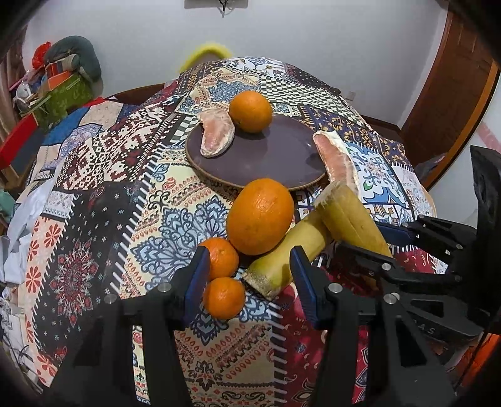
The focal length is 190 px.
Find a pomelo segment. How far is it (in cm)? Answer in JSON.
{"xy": [216, 135], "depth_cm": 23.9}
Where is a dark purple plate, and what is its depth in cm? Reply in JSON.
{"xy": [276, 163], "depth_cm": 24.2}
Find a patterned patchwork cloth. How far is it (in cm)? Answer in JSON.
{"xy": [110, 188], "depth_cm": 18.1}
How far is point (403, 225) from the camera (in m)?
0.13
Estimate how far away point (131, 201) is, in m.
0.18
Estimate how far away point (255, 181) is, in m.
0.15
